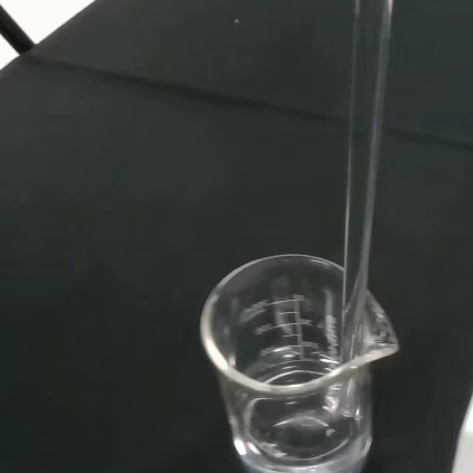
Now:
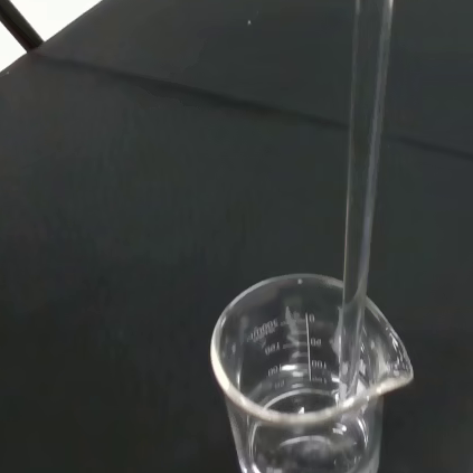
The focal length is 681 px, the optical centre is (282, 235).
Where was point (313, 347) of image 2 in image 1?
[304, 327]
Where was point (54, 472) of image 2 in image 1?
[56, 457]
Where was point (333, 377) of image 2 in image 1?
[325, 357]
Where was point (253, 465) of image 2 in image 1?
[248, 442]
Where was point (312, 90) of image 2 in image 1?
[300, 84]
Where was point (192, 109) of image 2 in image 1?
[183, 106]
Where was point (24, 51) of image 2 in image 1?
[16, 54]
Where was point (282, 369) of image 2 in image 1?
[275, 350]
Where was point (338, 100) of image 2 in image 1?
[325, 93]
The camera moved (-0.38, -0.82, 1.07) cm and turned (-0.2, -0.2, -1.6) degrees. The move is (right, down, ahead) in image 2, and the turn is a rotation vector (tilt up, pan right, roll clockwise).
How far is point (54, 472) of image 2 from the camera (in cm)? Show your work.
In image 1: (56, 457)
Lens distortion: small
Without the rotation = (56, 457) rotated by (0.2, 0.2, 1.6) degrees = (53, 448)
Shift in y = 448 - 472 = -24 px
Pixels from centre = 448 - 235 = 213 px
Depth = (focal length * move down - pixels from centre * move ahead) / shift = (681 * (-0.82) - 213 * 1.07) / (-24) = (-558.42 - 227.91) / (-24) = -786.33 / (-24) = 32.8 cm
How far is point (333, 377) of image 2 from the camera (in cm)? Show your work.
In image 1: (325, 357)
Lens distortion: small
Without the rotation = (325, 357) rotated by (0.2, 0.2, 1.6) degrees = (324, 356)
Shift in y = 356 - 377 = -21 px
Pixels from centre = 356 - 235 = 121 px
Depth = (focal length * move down - pixels from centre * move ahead) / shift = (681 * (-0.82) - 121 * 1.07) / (-21) = (-558.42 - 129.47) / (-21) = -687.89 / (-21) = 32.8 cm
